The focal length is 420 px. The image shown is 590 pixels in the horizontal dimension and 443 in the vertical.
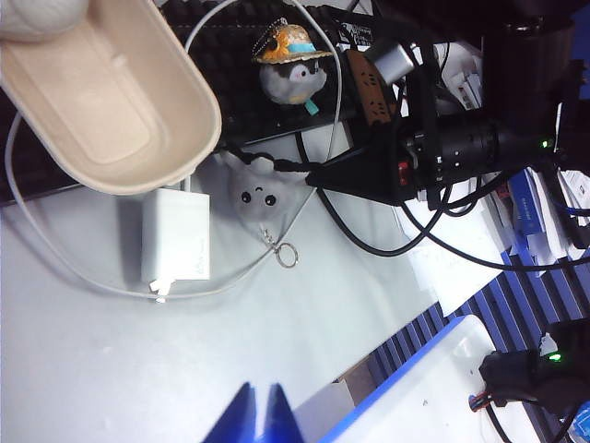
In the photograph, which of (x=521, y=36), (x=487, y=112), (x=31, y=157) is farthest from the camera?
(x=487, y=112)

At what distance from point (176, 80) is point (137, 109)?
3.7 centimetres

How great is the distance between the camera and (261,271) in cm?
38.8

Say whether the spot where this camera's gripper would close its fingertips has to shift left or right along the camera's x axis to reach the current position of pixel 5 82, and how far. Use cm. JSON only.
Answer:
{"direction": "left", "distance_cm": 14.6}

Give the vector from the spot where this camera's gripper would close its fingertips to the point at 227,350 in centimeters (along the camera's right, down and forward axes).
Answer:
(-5.3, 6.6, 24.8)

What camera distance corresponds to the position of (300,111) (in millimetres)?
434

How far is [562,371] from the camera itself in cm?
45.1

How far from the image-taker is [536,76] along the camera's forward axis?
302 millimetres

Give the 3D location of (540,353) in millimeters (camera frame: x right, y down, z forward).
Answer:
(274, 151, 485)

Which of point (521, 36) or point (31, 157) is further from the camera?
point (521, 36)

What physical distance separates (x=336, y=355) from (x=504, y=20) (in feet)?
2.271

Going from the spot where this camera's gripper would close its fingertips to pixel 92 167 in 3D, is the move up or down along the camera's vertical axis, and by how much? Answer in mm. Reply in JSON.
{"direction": "up", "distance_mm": 73}

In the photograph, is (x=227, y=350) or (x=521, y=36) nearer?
(x=521, y=36)

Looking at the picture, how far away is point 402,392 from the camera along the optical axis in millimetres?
454

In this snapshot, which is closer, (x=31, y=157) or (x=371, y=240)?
(x=31, y=157)

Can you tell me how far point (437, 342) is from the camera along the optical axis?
527 millimetres

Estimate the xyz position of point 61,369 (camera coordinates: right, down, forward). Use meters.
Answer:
(-0.154, 0.093, 0.268)

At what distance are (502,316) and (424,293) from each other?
632 mm

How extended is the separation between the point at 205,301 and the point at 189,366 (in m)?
0.052

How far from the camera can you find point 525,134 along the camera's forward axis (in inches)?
12.96

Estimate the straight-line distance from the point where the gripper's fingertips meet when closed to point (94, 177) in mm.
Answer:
201

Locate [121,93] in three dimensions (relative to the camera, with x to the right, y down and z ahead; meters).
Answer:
(-0.131, -0.093, 0.303)

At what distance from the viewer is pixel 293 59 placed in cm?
36.4

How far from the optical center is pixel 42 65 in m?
0.272

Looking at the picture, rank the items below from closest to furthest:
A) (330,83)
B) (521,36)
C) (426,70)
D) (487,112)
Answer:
1. (521,36)
2. (487,112)
3. (330,83)
4. (426,70)

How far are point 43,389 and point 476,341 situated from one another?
0.505 m

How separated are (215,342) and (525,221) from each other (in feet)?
1.886
